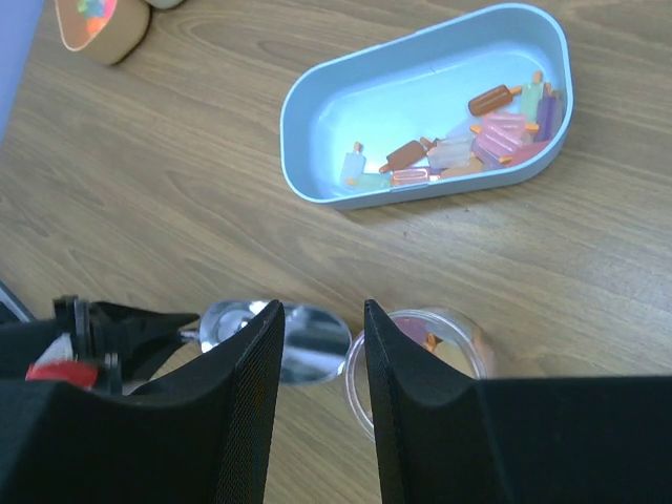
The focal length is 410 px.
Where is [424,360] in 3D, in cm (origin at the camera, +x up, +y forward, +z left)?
(-2.3, 8.9, -1.9)

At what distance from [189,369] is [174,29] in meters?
0.460

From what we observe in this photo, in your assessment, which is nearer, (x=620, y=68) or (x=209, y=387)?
(x=209, y=387)

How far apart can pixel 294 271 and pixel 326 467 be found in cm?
15.6

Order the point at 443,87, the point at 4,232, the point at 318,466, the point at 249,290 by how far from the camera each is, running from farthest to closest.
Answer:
the point at 4,232 → the point at 249,290 → the point at 318,466 → the point at 443,87

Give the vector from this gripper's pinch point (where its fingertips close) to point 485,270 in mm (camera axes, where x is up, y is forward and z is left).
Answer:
(9, 126, -104)

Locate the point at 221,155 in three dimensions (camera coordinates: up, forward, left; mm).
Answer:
(93, 391, 112)

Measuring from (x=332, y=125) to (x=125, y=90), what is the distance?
0.287 meters

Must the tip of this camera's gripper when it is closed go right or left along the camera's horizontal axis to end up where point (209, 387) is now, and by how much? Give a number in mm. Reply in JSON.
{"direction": "left", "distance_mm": 17}

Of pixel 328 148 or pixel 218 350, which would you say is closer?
pixel 218 350

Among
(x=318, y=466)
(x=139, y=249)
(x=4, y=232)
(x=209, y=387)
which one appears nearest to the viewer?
(x=209, y=387)

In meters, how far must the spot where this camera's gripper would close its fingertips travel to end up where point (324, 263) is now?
0.183

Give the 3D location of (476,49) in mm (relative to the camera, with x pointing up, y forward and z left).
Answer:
(139, 277, -93)

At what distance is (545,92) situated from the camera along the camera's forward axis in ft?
0.820

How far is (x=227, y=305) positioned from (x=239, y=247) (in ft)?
0.268

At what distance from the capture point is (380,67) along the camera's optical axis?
29.6 cm

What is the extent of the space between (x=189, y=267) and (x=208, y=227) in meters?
0.044

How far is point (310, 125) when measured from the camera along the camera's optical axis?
0.331 m

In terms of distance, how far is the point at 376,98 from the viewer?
1.034ft

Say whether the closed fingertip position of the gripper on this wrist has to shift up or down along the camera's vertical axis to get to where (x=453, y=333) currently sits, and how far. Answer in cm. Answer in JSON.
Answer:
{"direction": "down", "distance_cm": 2.9}

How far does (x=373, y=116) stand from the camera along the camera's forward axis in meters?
0.315

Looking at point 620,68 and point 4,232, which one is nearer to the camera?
point 620,68

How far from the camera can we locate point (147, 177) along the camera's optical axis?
0.438 m

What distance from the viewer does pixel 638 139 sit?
24.1 cm

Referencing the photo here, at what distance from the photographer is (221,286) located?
0.380 meters

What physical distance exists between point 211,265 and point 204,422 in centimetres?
33.9

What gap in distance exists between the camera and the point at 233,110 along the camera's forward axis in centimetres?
38.8
